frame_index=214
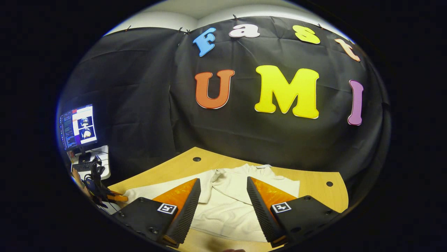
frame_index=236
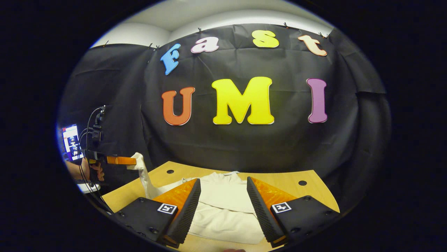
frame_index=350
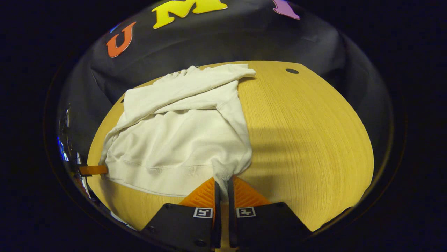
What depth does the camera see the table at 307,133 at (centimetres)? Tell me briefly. I'd estimate 17.0 centimeters.
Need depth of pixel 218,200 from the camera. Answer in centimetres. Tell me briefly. Around 8.6 centimeters.
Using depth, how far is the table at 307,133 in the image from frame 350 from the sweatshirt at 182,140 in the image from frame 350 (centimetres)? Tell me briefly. Roughly 23.0 centimeters in a straight line.
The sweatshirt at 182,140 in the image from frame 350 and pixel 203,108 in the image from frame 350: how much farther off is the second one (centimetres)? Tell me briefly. The gap is 4.7 centimeters.
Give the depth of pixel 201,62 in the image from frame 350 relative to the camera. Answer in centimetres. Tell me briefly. I'd say 46.3 centimeters.
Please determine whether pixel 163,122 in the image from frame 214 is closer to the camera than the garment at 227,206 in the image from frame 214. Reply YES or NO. NO.
